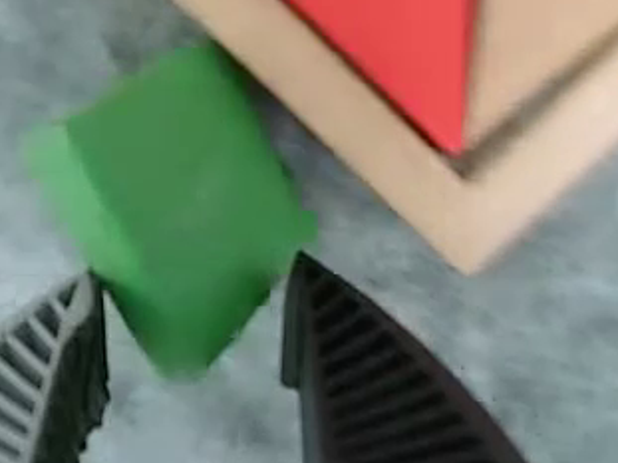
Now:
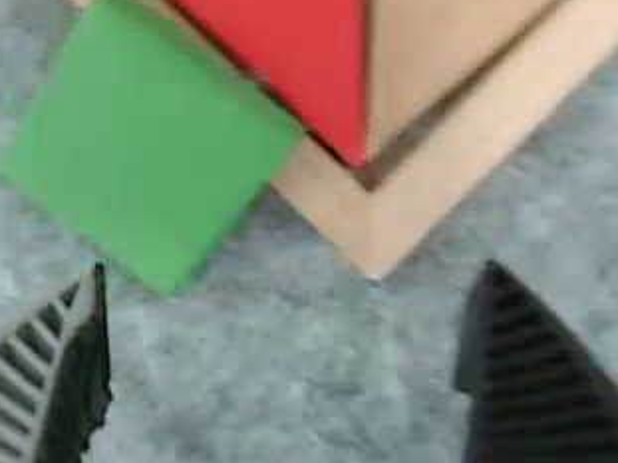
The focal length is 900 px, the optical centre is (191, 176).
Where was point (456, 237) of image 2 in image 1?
[551, 222]
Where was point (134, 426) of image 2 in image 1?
[198, 417]
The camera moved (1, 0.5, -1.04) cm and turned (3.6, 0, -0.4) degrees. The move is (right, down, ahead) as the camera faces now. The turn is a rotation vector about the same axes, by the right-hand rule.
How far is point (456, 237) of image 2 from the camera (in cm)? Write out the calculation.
Match in image 1: (551, 222)
Lens distortion: small
Without the rotation = (551, 222) rotated by (-3.6, 0, 0.4) degrees = (552, 281)
Disparity in x = 552 − 456 = 96 px
Pixels from centre = 552 − 191 = 361 px
Depth = (focal length × move right − pixels from centre × move ahead) ÷ disparity = (900 × 1 − 361 × (-1.04)) ÷ 96 = (900 − (-375.44)) ÷ 96 = 1275.44 ÷ 96 = 13.3 cm
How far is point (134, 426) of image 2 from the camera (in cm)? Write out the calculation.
Match in image 1: (198, 417)
Lens distortion: small
Without the rotation = (198, 417) rotated by (-3.6, 0, 0.4) degrees = (196, 479)
Disparity in x = 196 − 134 = 62 px
Pixels from centre = 196 − 191 = 5 px
Depth = (focal length × move right − pixels from centre × move ahead) ÷ disparity = (900 × 1 − 5 × (-1.04)) ÷ 62 = (900 − (-5.2)) ÷ 62 = 905.2 ÷ 62 = 14.6 cm
